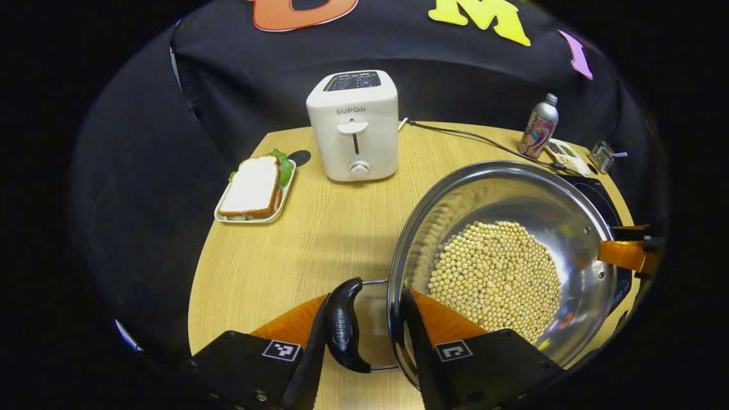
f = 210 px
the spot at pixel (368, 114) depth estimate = 8.6in
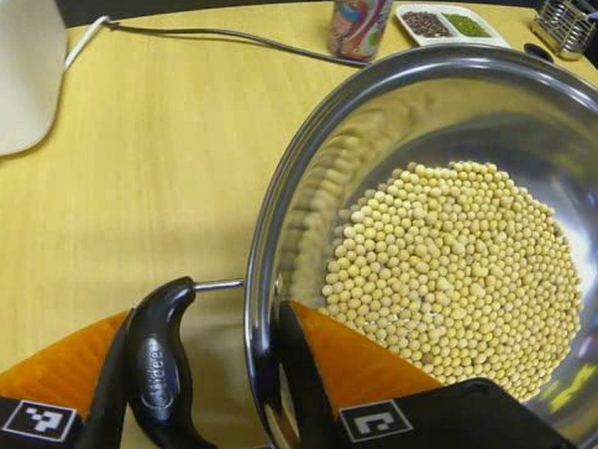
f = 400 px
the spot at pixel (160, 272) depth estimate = 10.8in
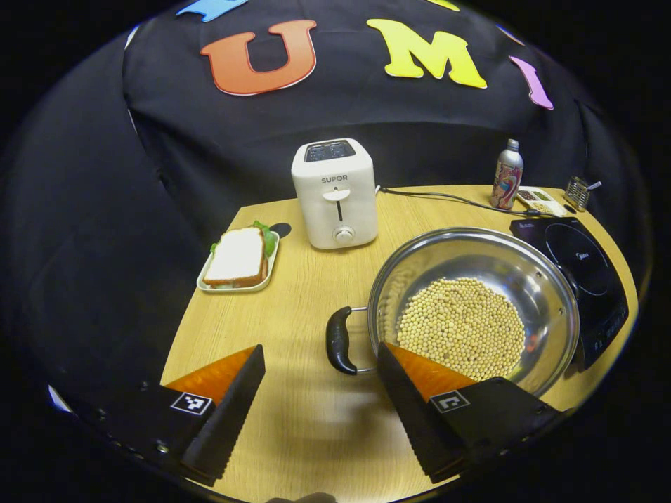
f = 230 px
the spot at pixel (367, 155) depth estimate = 12.1in
